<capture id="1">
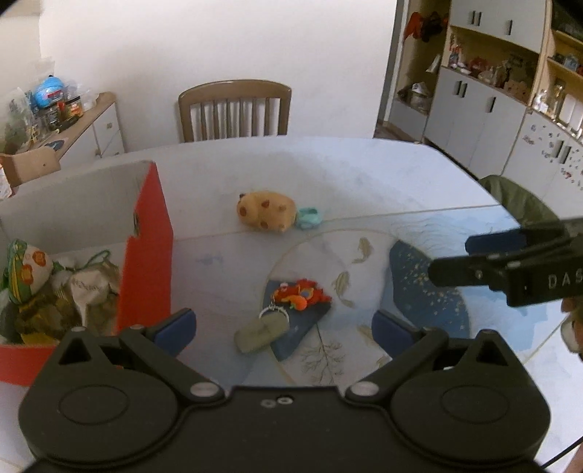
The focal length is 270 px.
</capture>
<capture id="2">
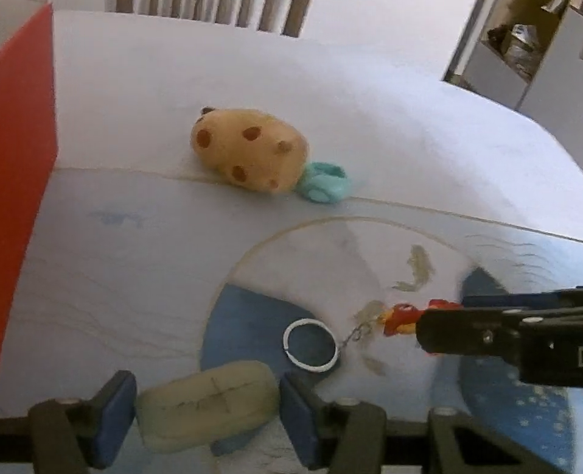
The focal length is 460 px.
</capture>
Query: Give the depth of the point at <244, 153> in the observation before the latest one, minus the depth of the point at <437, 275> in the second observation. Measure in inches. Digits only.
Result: 8.1
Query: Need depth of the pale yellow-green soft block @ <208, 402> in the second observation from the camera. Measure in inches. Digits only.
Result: 5.4
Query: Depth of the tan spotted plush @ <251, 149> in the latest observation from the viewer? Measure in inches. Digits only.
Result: 10.4
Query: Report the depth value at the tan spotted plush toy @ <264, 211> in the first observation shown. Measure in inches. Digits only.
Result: 12.7
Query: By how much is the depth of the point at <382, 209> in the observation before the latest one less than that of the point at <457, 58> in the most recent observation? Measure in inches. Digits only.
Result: 97.3
